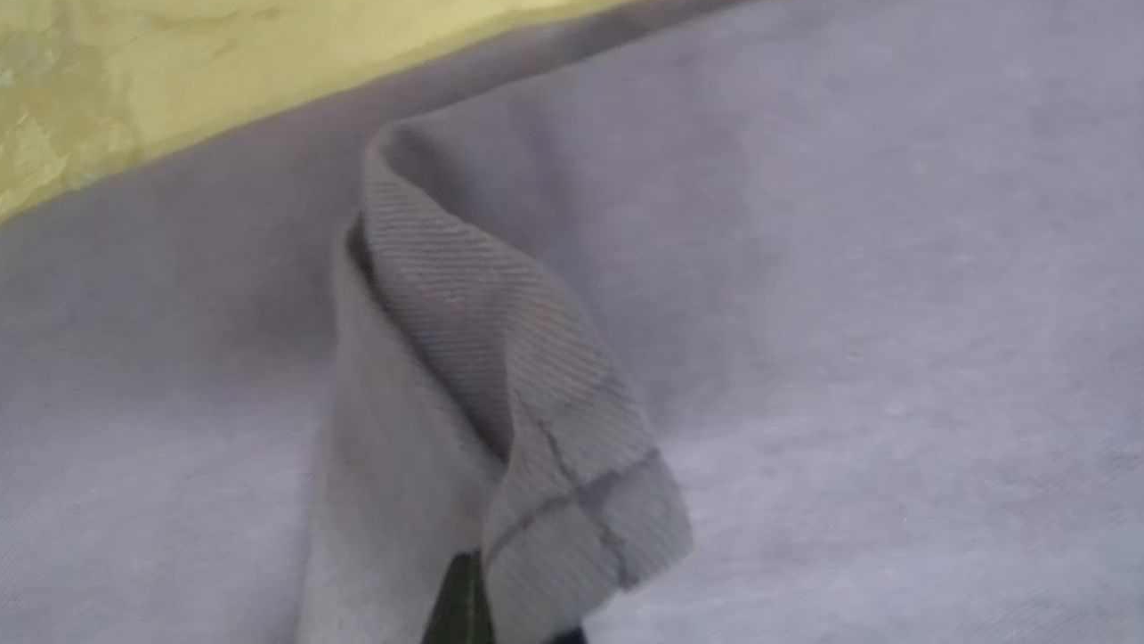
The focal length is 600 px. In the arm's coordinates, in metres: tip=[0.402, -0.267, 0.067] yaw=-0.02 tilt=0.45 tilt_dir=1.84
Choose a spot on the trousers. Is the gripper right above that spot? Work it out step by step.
Trousers: at (977, 380)
Spot straight below the gripper: (535, 495)
Error right in the picture ≈ 0.085 m
Error up in the picture ≈ 0.027 m
Picture right, in the arm's axes = (cos(yaw), sin(yaw)) = (cos(-0.02), sin(-0.02)) = (1.000, -0.020)
Picture up, in the arm's axes = (-sin(yaw), cos(yaw)) = (0.020, 1.000)
Move = error right · picture right + error up · picture up = 0.085 · (1.000, -0.020) + 0.027 · (0.020, 1.000) = (0.086, 0.025) m
Target = tip + move = (0.402, -0.267) + (0.086, 0.025) = (0.488, -0.242) m
Length of the move = √(0.086² + 0.025²) = 0.090 m
Lined up (within 0.02 m)? 0.090 ≥ 0.02, so no
